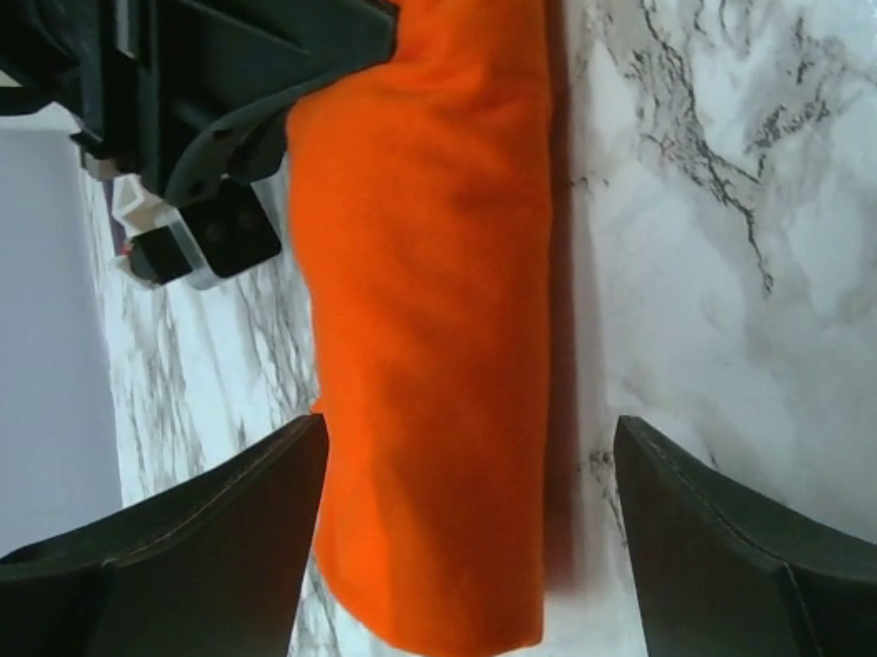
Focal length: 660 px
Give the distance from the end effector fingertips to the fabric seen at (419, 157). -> Something like 68 mm.
